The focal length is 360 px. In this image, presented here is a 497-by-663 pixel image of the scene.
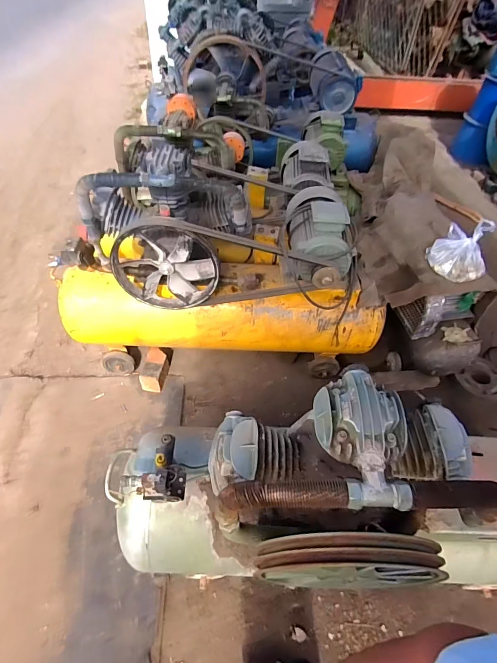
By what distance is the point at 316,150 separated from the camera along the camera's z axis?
4.863 feet

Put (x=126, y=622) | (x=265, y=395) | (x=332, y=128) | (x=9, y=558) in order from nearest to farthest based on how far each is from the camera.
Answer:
(x=126, y=622), (x=9, y=558), (x=265, y=395), (x=332, y=128)

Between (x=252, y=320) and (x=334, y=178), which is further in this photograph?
(x=334, y=178)

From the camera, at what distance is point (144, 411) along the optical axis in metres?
1.610

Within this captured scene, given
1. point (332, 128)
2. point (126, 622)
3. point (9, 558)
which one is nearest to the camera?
point (126, 622)

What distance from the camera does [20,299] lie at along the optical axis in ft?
6.841

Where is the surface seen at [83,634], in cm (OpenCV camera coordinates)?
(-50.4, 92.6, 110.2)

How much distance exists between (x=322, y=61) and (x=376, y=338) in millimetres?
1694

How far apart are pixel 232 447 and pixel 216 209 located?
0.885 meters

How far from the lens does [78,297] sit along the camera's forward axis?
148.5cm

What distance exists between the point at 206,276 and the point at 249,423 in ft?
2.207

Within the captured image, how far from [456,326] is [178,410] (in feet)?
4.047

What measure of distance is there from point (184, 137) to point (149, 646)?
5.698ft

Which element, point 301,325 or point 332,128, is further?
point 332,128

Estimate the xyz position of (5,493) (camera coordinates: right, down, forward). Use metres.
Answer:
(-0.917, 0.610, 1.362)

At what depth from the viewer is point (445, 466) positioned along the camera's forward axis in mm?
680

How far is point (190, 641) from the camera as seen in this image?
1.114 meters

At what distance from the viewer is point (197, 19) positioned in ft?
6.195

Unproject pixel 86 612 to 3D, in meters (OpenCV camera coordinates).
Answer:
(-0.508, 0.884, 1.133)

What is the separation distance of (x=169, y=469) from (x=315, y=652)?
831mm

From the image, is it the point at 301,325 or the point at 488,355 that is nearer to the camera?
the point at 301,325

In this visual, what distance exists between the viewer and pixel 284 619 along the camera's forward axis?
115.1cm

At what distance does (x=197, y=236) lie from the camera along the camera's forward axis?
1118 mm
